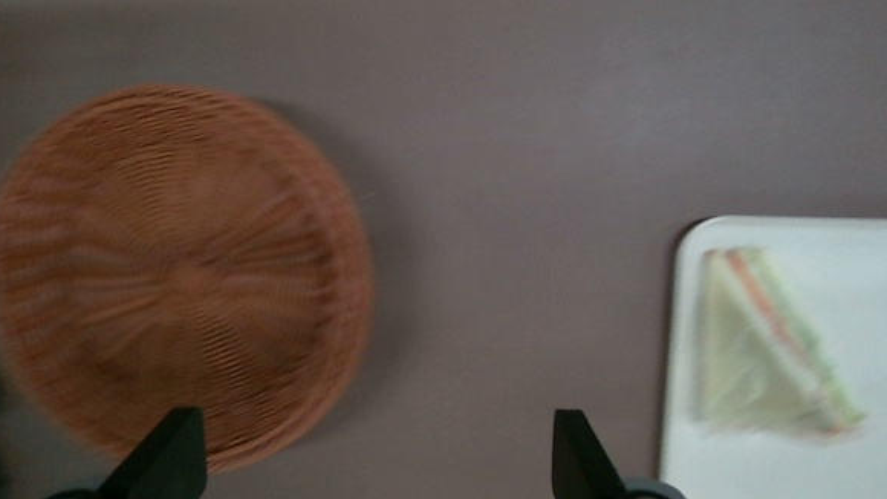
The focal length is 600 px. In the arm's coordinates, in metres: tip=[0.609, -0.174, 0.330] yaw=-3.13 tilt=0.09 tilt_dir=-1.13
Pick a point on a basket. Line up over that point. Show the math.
Basket: pixel (179, 267)
Where the gripper would land: (425, 256)
Gap right in the picture ~ -0.198 m
Gap up in the picture ~ -0.006 m
Picture right, in the arm's axes = (cos(yaw), sin(yaw)) = (cos(-3.13), sin(-3.13)) = (-1.000, -0.012)
Picture up, in the arm's axes = (-sin(yaw), cos(yaw)) = (0.012, -1.000)
Move = gap right * picture right + gap up * picture up = -0.198 * (-1.000, -0.012) + (-0.006) * (0.012, -1.000) = (0.198, 0.008) m
Target = tip + move = (0.609, -0.174) + (0.198, 0.008) = (0.807, -0.166) m
Length of the move = sqrt(0.198**2 + 0.008**2) = 0.198 m
Lined up before moving (within 0.02 m)? 0.198 >= 0.02, so no
